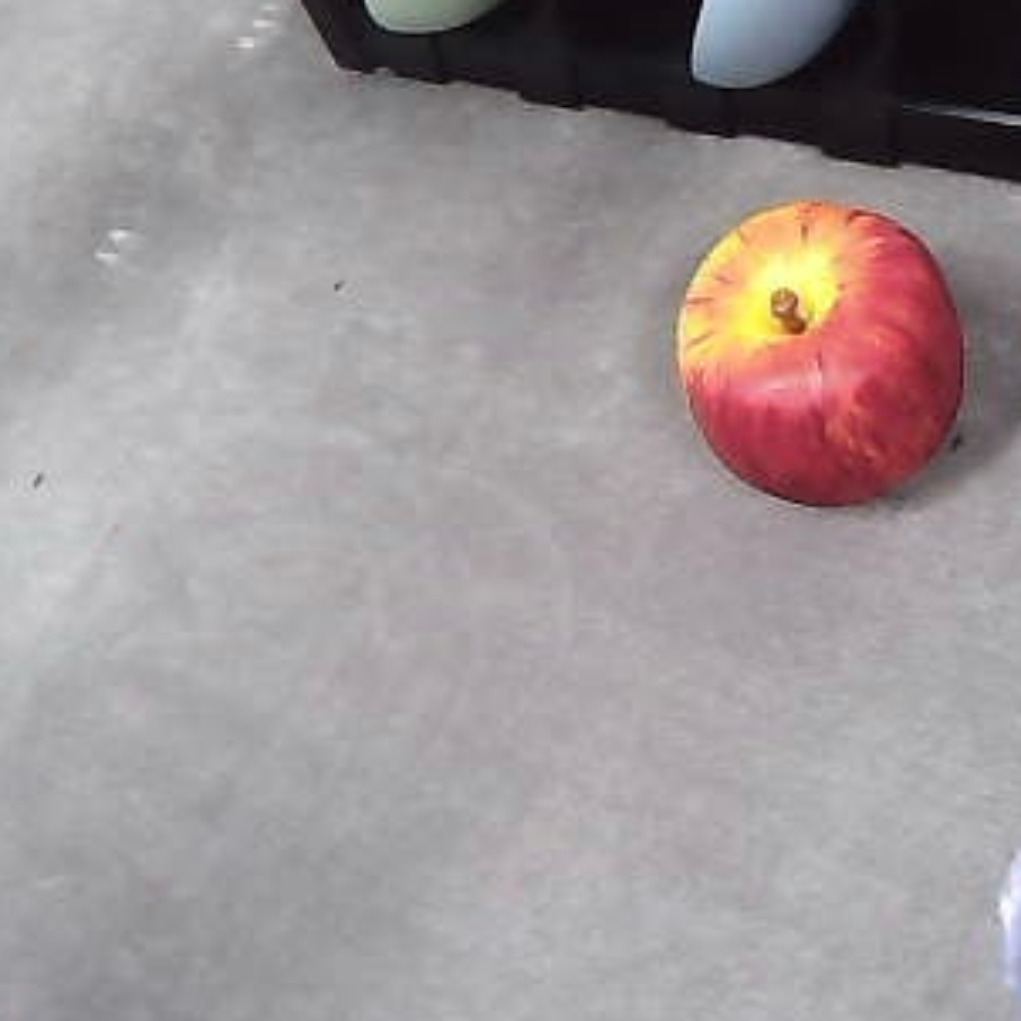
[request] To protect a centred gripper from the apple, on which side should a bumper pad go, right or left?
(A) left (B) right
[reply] B
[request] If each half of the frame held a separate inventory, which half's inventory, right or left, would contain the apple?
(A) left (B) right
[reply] B
